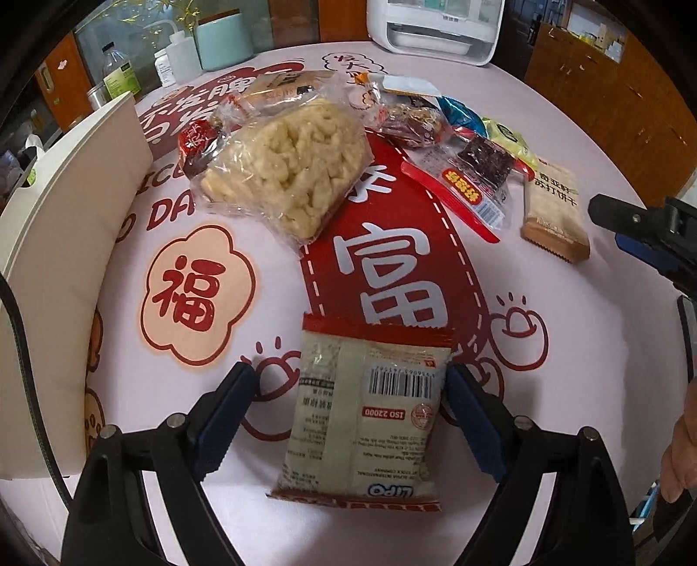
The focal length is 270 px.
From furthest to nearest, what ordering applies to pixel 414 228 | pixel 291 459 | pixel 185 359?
pixel 414 228 → pixel 185 359 → pixel 291 459

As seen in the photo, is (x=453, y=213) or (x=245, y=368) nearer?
(x=245, y=368)

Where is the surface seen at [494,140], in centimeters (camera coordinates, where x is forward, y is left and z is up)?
(15.9, -11.4, 11.9)

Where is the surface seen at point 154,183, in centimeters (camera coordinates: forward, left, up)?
(17.3, 16.6, 9.6)

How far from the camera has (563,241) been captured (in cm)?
13.1

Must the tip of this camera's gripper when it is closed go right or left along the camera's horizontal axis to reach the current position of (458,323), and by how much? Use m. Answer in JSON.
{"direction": "right", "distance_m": 0.054}

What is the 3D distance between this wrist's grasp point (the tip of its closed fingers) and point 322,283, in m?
0.04

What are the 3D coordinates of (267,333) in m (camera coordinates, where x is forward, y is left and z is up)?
(0.121, 0.037, -0.018)

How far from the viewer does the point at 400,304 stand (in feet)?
0.42

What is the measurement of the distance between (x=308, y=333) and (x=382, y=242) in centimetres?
6.7

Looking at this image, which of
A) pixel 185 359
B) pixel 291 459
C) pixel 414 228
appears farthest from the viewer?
pixel 414 228

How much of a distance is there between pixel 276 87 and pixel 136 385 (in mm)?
230

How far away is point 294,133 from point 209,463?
0.14m

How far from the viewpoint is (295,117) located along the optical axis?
11.2cm

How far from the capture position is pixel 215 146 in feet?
0.48

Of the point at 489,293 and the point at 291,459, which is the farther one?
the point at 489,293

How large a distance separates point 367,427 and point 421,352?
36mm

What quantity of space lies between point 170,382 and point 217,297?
0.170 feet

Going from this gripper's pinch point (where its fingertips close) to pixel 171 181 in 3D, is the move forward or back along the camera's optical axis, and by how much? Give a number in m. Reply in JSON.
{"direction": "forward", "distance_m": 0.042}

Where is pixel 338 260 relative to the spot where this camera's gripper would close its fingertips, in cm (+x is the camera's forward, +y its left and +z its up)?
(0.7, 0.4, 5.2)

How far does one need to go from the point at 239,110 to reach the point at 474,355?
220mm

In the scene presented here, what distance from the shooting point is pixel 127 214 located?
0.16 m

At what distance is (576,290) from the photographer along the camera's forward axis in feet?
0.42

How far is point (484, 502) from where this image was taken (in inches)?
3.26

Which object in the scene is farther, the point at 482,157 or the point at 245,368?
the point at 482,157

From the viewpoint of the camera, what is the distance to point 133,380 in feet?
0.35

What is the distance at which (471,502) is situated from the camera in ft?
0.28
